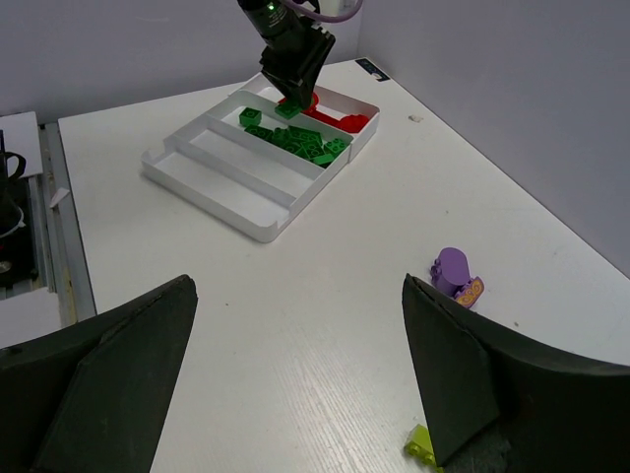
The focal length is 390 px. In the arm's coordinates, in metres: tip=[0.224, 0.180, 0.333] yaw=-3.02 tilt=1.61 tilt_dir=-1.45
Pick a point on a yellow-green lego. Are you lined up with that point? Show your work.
Yellow-green lego: at (418, 445)
Going straight down, the gripper lands at: (281, 467)
Gap right in the image ≈ 0.136 m
Gap up in the image ≈ 0.016 m
Image right, in the arm's axes = (cos(yaw), sin(yaw)) = (cos(-3.02), sin(-3.02)) = (-0.993, -0.121)
Image up, in the arm's axes = (-sin(yaw), cos(yaw)) = (0.121, -0.993)
Move = gap right × image right + gap up × image up = 0.136 × (-0.993, -0.121) + 0.016 × (0.121, -0.993) = (-0.133, -0.032) m
Goal = tip + move = (0.224, 0.180) + (-0.133, -0.032) = (0.091, 0.148) m
Distance to move = √((-0.133)² + (-0.032)²) = 0.137 m
Lined up (within 0.02 m)? 0.137 ≥ 0.02, so no
